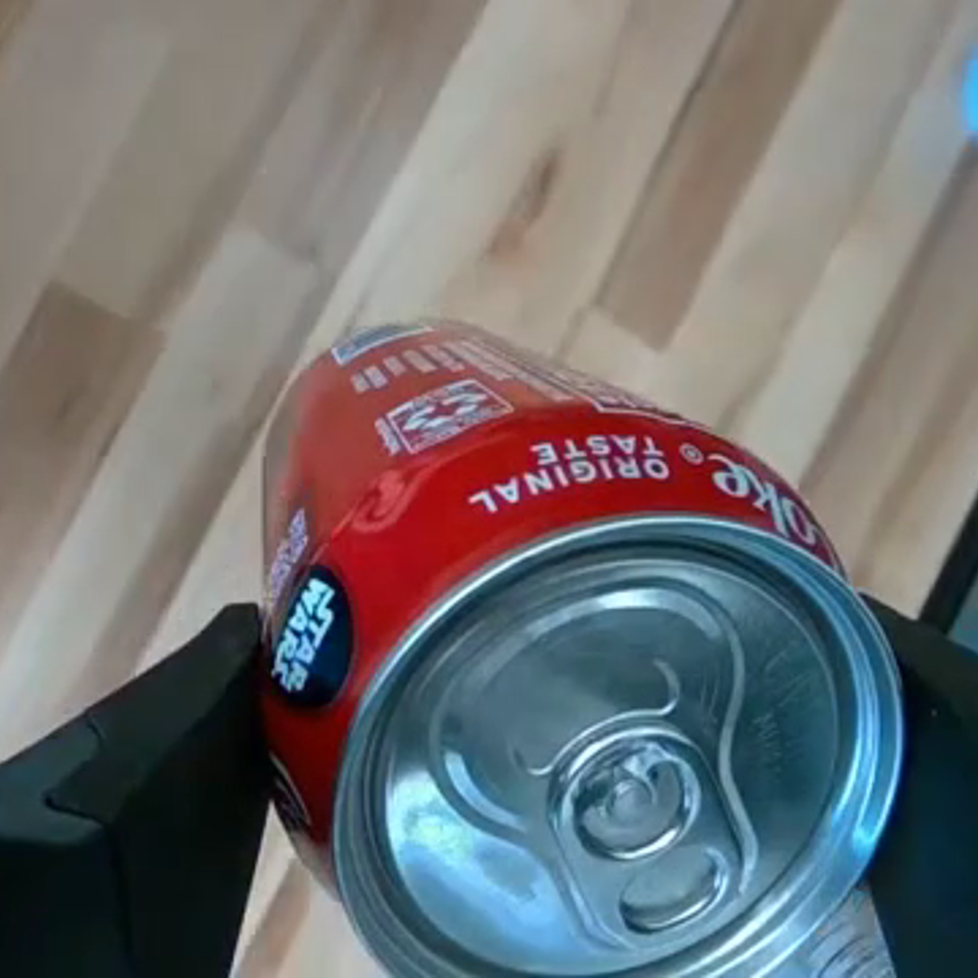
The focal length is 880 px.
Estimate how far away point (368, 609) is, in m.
0.07
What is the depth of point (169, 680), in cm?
8.3
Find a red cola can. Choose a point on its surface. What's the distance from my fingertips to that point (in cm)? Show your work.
Where the fingertips would meet: pixel (528, 649), depth ≈ 11.0 cm
Red cola can: pixel (563, 677), depth ≈ 7.7 cm
Ahead = object depth - fingertip depth = 7.7 - 11.0 = -3.3 cm
Right of the fingertips ≈ 0.0 cm
Down from the fingertips ≈ -0.3 cm
Distance = √(ahead² + right² + down²) = √((-3.3)² + 0.0² + (-0.3)²) = 3.3 cm
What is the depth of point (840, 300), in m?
0.40
